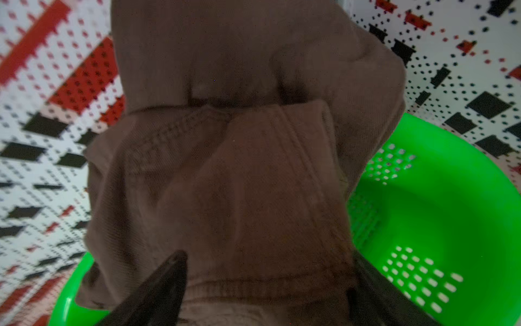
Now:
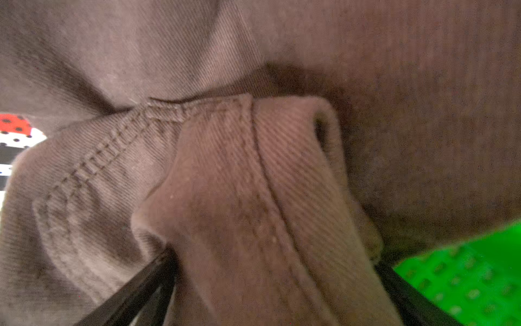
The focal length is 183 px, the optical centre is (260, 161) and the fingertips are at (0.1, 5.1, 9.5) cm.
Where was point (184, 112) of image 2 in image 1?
[230, 115]
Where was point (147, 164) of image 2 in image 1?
[199, 141]
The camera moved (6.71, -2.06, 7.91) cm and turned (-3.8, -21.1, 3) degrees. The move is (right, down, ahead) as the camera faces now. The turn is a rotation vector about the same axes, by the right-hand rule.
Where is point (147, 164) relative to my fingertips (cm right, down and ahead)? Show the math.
In image 1: (199, 141)
Lens distortion: small
Corrected for the turn = (199, 141) rotated by (3.8, 21.1, -3) degrees = (267, 131)
Shift in x = 267 − 147 = 120 px
Pixels from centre = 267 − 260 = 7 px
Depth = (focal length × move right − pixels from centre × move ahead) ÷ shift = (183 × 6.71 − 7 × 7.91) ÷ 120 = (1227.93 − 55.37) ÷ 120 = 1172.56 ÷ 120 = 9.8 cm
Right of the camera = (x − centre x) × depth ÷ focal length = (147 − 260) × 9.8 ÷ 183 = -6.1 cm
Down from the camera = (y − centre y) × depth ÷ focal length = (164 − 161) × 9.8 ÷ 183 = 0.2 cm
From the fingertips = (right, down, depth) − fingertips = (-6.1, 0.2, 9.8) − (0.1, 5.1, 9.5) = (-6.2, -4.9, 0.3) cm
Is that point where the fingertips would close? no
